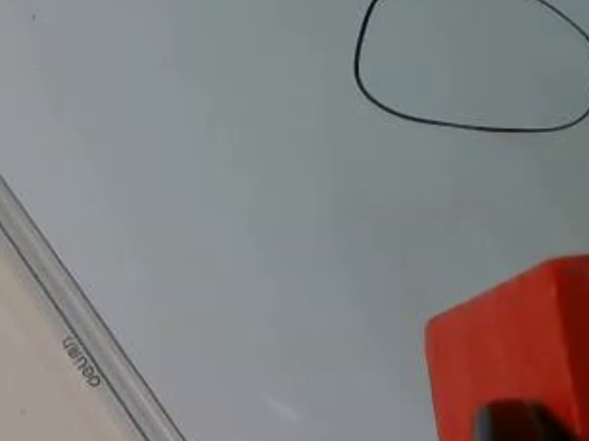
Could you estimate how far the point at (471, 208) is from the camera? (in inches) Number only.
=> 18.2
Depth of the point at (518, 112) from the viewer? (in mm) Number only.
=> 485
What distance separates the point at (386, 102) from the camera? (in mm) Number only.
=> 485
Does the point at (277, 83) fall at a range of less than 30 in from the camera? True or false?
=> true
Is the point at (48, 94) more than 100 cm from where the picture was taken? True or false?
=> false
